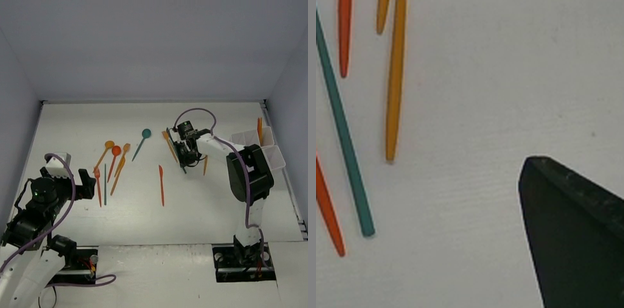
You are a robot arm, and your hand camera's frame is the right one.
Operator: in the picture how much farther away pixel (x=621, y=50) is than the slim teal stick @ (x=330, y=91)
A) 75 millimetres B) 142 millimetres
Robot: A)
Operator: Depth estimate for the orange knife @ (x=403, y=27), please.
A) 168 millimetres B) 380 millimetres C) 112 millimetres D) 253 millimetres
Robot: B)
Operator: From this vantage point, how far off is pixel (x=442, y=93)?
A) 95 millimetres B) 191 millimetres C) 48 millimetres D) 381 millimetres
Robot: D)
Operator: Check which of pixel (x=590, y=260) and pixel (x=522, y=97) is farther from the camera.
A) pixel (x=590, y=260) B) pixel (x=522, y=97)
Robot: B)
Operator: Could you estimate how far pixel (x=494, y=302) is from the camera?
A) 366 millimetres B) 582 millimetres C) 230 millimetres D) 926 millimetres
Robot: A)
Operator: Range to pixel (x=416, y=307)?
A) 556 millimetres B) 350 millimetres
Robot: B)
